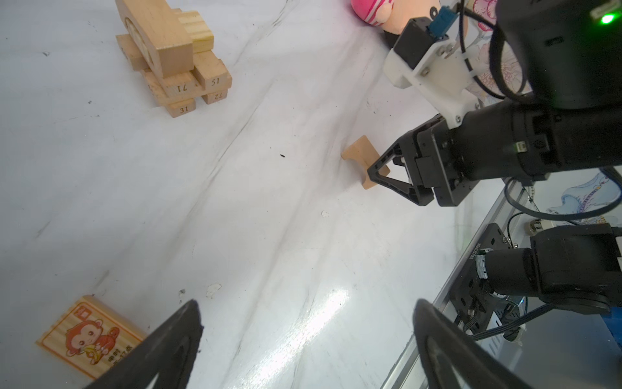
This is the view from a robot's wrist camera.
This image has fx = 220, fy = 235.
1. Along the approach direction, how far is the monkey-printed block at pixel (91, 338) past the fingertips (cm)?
2.7 centimetres
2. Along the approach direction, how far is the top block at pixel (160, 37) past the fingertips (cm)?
13.4 centimetres
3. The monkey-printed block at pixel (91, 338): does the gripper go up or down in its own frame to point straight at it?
Down
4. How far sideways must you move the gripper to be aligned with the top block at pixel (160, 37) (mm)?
109 millimetres to the left
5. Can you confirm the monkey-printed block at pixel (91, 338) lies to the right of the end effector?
No
